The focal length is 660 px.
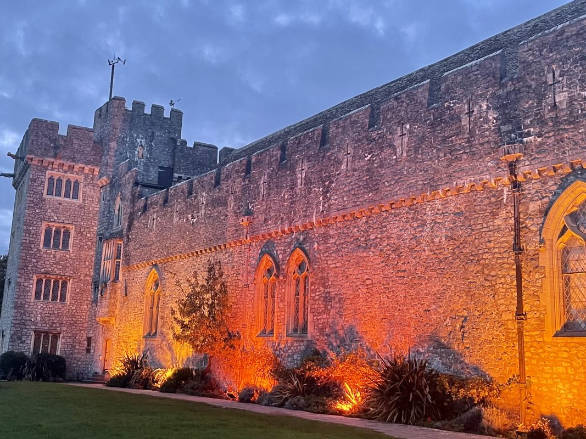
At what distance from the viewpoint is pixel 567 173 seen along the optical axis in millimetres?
10612

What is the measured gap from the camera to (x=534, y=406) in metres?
10.3

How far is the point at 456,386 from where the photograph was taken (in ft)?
37.5

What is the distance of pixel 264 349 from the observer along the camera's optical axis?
16.8 metres

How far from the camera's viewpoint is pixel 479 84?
12.3 meters

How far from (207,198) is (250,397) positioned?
6.92 metres

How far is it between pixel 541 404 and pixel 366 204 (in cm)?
569

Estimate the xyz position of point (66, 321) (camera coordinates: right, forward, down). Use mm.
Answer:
(-9474, 26908, 4293)

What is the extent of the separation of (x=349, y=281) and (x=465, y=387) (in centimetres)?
403

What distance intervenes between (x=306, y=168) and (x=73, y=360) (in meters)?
15.6

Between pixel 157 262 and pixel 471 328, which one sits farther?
pixel 157 262

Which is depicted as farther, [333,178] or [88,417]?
[333,178]

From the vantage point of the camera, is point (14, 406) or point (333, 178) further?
point (333, 178)

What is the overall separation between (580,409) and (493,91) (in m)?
5.54

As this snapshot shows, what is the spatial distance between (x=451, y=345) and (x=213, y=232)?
9507 millimetres

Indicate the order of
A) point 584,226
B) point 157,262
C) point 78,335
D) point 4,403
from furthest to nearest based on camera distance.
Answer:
1. point 78,335
2. point 157,262
3. point 4,403
4. point 584,226

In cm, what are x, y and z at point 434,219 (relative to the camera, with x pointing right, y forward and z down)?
(271, 1281, 1)

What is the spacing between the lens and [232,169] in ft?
63.5

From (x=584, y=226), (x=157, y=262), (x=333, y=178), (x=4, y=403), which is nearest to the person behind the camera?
(x=584, y=226)

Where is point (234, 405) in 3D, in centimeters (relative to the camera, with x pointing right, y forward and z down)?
(-127, 1424, 406)

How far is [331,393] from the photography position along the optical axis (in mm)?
13957

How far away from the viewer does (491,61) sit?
12.2 metres

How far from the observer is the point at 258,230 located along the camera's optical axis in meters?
17.8
